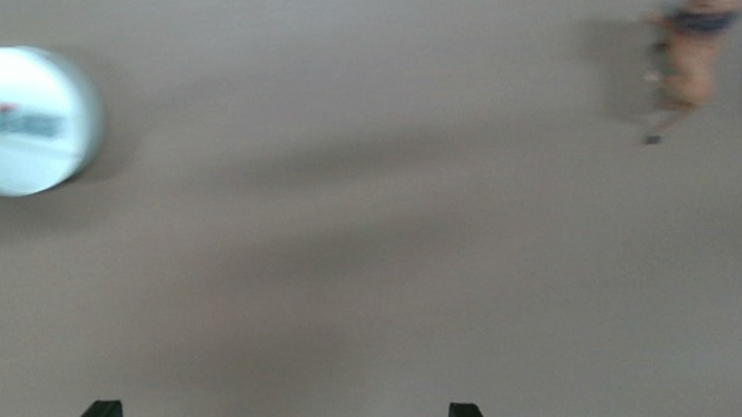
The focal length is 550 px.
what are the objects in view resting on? a plain grey-brown surface
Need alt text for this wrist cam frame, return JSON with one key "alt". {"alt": "Blurry view of a grey-brown surface with a round white object at the left edge and a small tan figure at the top right"}
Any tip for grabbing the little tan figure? Grip its body gently, avoid the thin limbs
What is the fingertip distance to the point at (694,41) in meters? 0.427
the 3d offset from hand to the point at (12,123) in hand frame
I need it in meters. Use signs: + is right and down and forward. (-0.238, -0.105, 0.284)
